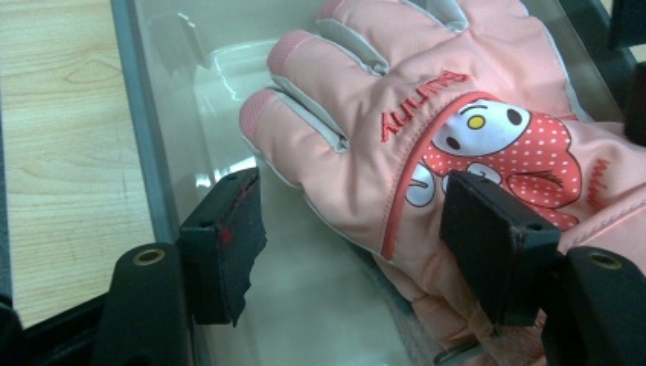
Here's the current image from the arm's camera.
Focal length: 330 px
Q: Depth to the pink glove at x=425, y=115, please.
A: Around 94mm.
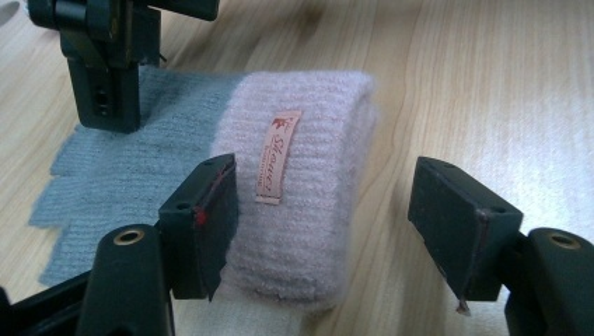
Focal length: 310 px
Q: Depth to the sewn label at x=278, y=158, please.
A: Around 97mm.
